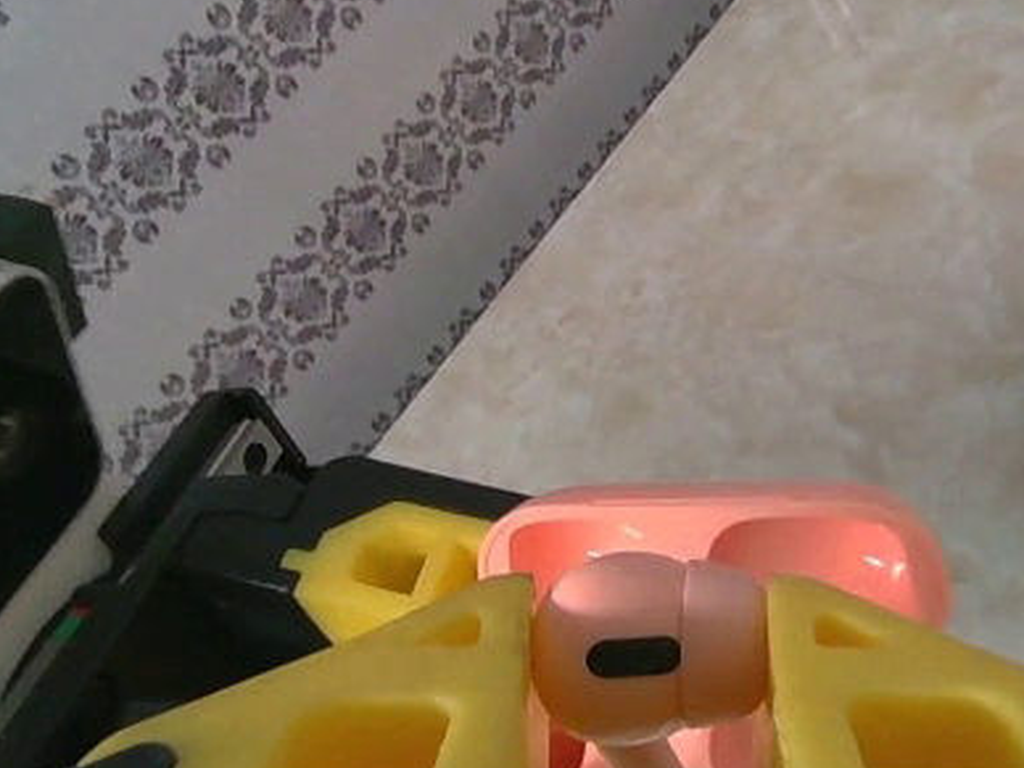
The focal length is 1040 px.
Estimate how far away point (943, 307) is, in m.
0.49
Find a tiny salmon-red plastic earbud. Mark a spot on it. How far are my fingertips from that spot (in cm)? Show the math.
Where the fingertips would meet: at (654, 635), depth ≈ 9.3 cm
Tiny salmon-red plastic earbud: at (650, 647), depth ≈ 8.2 cm
Ahead = object depth - fingertip depth = 8.2 - 9.3 = -1.1 cm
Right of the fingertips ≈ 0.0 cm
Down from the fingertips ≈ -0.3 cm
Distance = sqrt(ahead^2 + right^2 + down^2) = sqrt((-1.1)^2 + 0.0^2 + (-0.3)^2) = 1.1 cm
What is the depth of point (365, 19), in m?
0.66
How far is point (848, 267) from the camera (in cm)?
54.2
